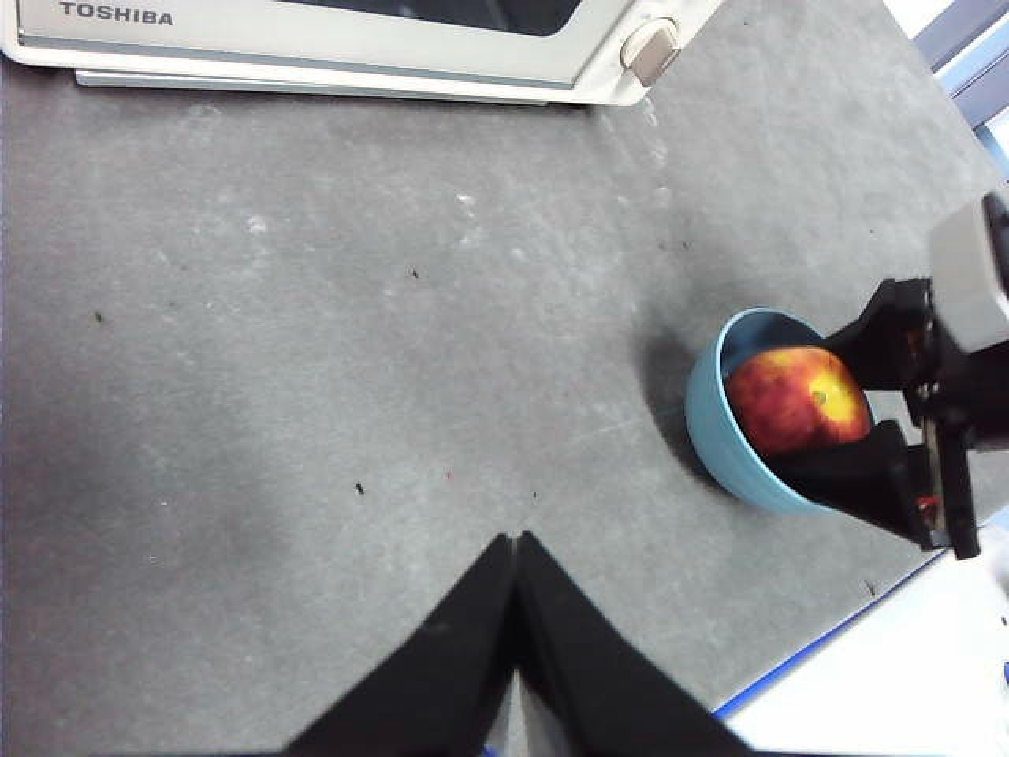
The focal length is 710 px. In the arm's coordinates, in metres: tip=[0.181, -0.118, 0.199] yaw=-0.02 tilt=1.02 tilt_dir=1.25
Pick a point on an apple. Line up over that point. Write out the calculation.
Apple: at (796, 401)
Going straight down, the gripper lands at: (295, 721)
Offset right in the image ≈ 0.217 m
Offset up in the image ≈ 0.155 m
Image right, in the arm's axes = (cos(yaw), sin(yaw)) = (cos(-0.02), sin(-0.02)) = (1.000, -0.020)
Image up, in the arm's axes = (-sin(yaw), cos(yaw)) = (0.020, 1.000)
Move = offset right × image right + offset up × image up = 0.217 × (1.000, -0.020) + 0.155 × (0.020, 1.000) = (0.220, 0.151) m
Target = tip + move = (0.181, -0.118) + (0.220, 0.151) = (0.401, 0.033) m
Length of the move = √(0.220² + 0.151²) = 0.267 m
Already lined up (within 0.02 m)? 0.267 ≥ 0.02, so no
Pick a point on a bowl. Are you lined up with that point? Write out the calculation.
Bowl: at (759, 330)
Going straight down, the gripper lands at: (295, 721)
Offset right in the image ≈ 0.225 m
Offset up in the image ≈ 0.220 m
Image right, in the arm's axes = (cos(yaw), sin(yaw)) = (cos(-0.02), sin(-0.02)) = (1.000, -0.020)
Image up, in the arm's axes = (-sin(yaw), cos(yaw)) = (0.020, 1.000)
Move = offset right × image right + offset up × image up = 0.225 × (1.000, -0.020) + 0.220 × (0.020, 1.000) = (0.229, 0.215) m
Target = tip + move = (0.181, -0.118) + (0.229, 0.215) = (0.410, 0.097) m
Length of the move = √(0.229² + 0.215²) = 0.314 m
Lined up (within 0.02 m)? 0.314 ≥ 0.02, so no
